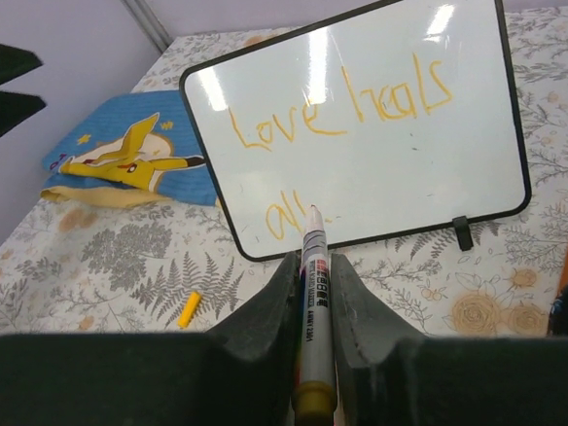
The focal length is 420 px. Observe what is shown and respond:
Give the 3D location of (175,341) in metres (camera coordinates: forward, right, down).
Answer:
(0.035, -0.009, 0.011)

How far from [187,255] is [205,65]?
243 mm

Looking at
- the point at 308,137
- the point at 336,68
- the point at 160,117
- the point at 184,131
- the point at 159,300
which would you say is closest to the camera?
the point at 336,68

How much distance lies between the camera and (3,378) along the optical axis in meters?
0.034

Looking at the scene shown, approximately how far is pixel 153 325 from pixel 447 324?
328mm

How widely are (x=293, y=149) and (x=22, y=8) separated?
0.630 m

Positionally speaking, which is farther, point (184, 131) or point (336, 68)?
point (184, 131)

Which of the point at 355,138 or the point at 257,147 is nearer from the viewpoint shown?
the point at 355,138

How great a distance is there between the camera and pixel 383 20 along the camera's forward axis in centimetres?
34.6

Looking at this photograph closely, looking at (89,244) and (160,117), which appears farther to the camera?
(160,117)

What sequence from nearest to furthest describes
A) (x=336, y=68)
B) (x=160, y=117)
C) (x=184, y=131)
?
(x=336, y=68), (x=184, y=131), (x=160, y=117)

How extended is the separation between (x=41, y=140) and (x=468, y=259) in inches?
30.15

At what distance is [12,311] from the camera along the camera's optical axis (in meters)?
0.616

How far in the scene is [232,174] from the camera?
43.9cm

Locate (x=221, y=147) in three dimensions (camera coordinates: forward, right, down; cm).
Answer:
(43.2, -6.2, -6.7)

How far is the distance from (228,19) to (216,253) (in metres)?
0.545

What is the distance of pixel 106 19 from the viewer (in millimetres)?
869

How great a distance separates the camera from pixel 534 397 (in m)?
0.030

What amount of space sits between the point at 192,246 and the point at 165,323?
0.102m

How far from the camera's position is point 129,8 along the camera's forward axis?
0.904 m

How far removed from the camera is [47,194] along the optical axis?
0.746 m

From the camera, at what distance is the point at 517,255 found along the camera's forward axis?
37.6 cm

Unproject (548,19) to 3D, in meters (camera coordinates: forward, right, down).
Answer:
(0.536, 0.359, -0.263)
